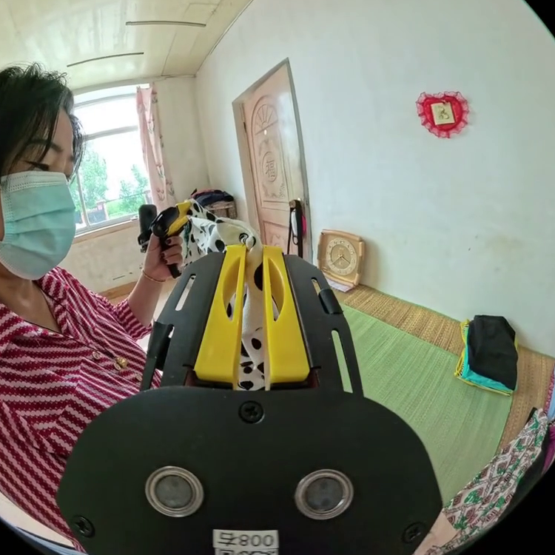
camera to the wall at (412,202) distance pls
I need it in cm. around 88.3 cm
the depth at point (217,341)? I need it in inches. around 2.7 in
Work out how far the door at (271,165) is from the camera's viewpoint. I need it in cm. around 160.3 cm
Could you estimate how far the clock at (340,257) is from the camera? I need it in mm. around 1338 mm
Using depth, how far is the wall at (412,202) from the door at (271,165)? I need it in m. around 1.178 m
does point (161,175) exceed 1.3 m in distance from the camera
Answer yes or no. yes
